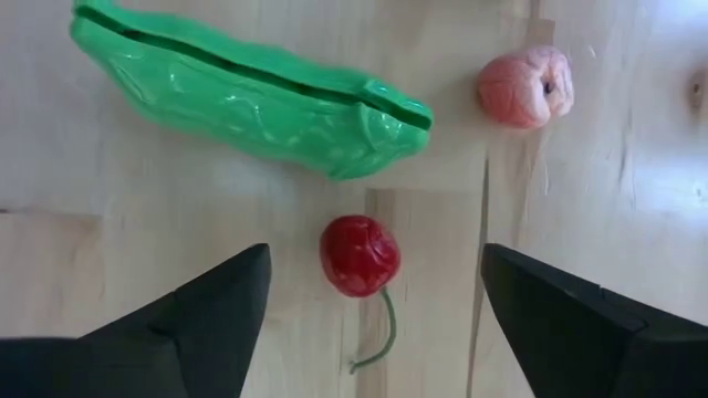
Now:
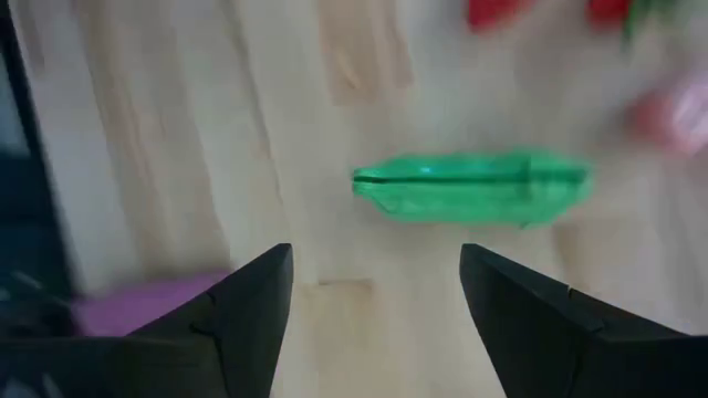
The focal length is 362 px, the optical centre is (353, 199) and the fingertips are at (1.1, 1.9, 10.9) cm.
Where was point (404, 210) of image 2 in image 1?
[164, 100]
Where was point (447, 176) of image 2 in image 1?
[245, 63]
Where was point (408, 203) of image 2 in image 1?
[173, 88]
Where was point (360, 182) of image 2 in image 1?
[82, 19]
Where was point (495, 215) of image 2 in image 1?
[301, 138]
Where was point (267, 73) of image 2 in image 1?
out of view
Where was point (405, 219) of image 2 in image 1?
[165, 120]
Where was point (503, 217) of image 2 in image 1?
[313, 146]
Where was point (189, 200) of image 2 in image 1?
out of view
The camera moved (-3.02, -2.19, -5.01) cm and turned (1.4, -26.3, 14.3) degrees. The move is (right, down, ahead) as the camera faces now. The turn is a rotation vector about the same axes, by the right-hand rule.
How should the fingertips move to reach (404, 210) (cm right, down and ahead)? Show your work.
In image 1: (164, 100)
Lens distortion: small
With the camera's turn undone = (164, 100) rotated by (-1.4, 26.3, -14.3) degrees = (329, 145)
Shift in x = 329 - 404 = -75 px
Pixels from centre = 329 - 353 = -24 px
Depth = (focal length * move right - pixels from centre * move ahead) / shift = (362 * (-3.02) - (-24) * (-5.01)) / (-75) = (-1093.24 - 120.24) / (-75) = -1213.48 / (-75) = 16.2 cm
Right of the camera = (x - centre x) * depth / focal length = (404 - 353) * 16.2 / 362 = 2.3 cm
Down from the camera = (y - centre y) * depth / focal length = (210 - 199) * 16.2 / 362 = 0.5 cm
Offset = (right, down, depth) - fingertips = (2.3, 0.5, 16.2) - (1.1, 1.9, 10.9) = (1.2, -1.4, 5.3) cm
Between the fingers? no
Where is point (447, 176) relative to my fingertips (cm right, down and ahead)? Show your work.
In image 1: (245, 63)
Lens distortion: small
With the camera's turn undone = (245, 63) rotated by (-1.4, 26.3, -14.3) degrees = (386, 88)
Shift in y = 88 - 176 = -88 px
Pixels from centre = 88 - 199 = -111 px
Depth = (focal length * move down - pixels from centre * move ahead) / shift = (362 * (-2.19) - (-111) * (-5.01)) / (-88) = (-792.78 - 556.11) / (-88) = -1348.89 / (-88) = 15.3 cm
Right of the camera = (x - centre x) * depth / focal length = (447 - 353) * 15.3 / 362 = 4.0 cm
Down from the camera = (y - centre y) * depth / focal length = (176 - 199) * 15.3 / 362 = -1.0 cm
Offset = (right, down, depth) - fingertips = (4.0, -1.0, 15.3) - (1.1, 1.9, 10.9) = (2.9, -2.9, 4.4) cm
Between the fingers? no
